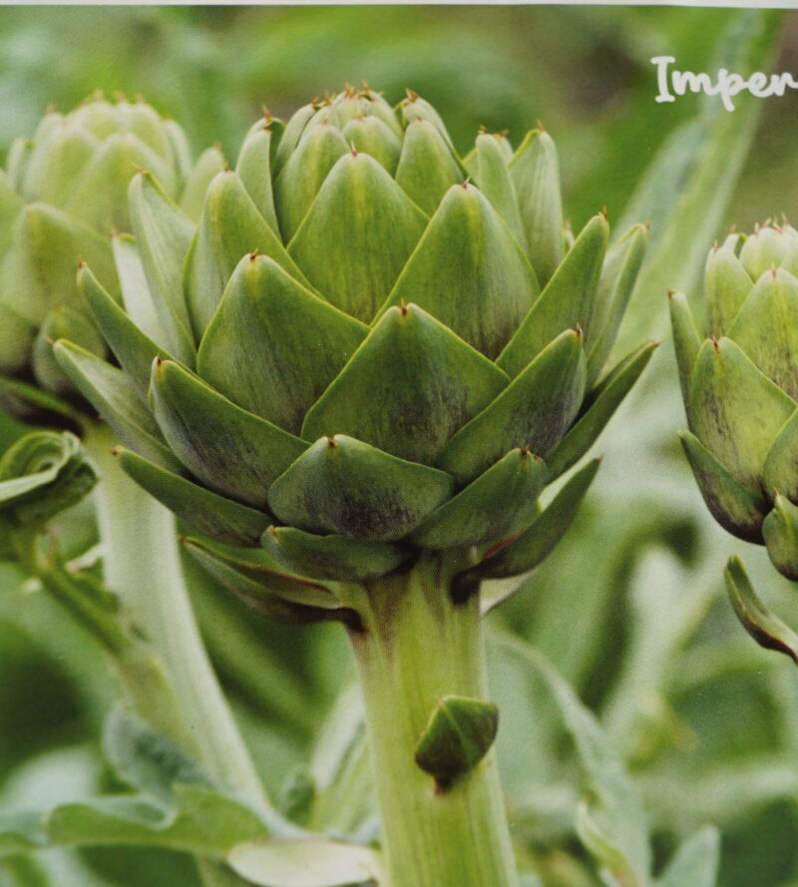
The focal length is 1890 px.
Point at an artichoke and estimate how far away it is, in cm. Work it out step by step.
Location: (364, 352)
Opposite edges: (95, 407), (628, 287)
Size in the image = sqrt((628 - 95)^2 + (407 - 287)^2) = 546 px
True size ≈ 10.3 cm
Distance from the camera = focal length * true size / size in the image = 1890 * 10.3 / 546 = 35.7 cm
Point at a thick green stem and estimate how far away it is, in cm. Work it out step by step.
Location: (165, 621)
Opposite edges: (93, 426), (257, 803)
Size in the image = sqrt((257 - 93)^2 + (803 - 426)^2) = 411 px
True size ≈ 9.6 cm
Distance from the camera = focal length * true size / size in the image = 1890 * 9.6 / 411 = 44.1 cm
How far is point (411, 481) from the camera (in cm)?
34.8
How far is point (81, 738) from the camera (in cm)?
46.7
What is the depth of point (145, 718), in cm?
43.4
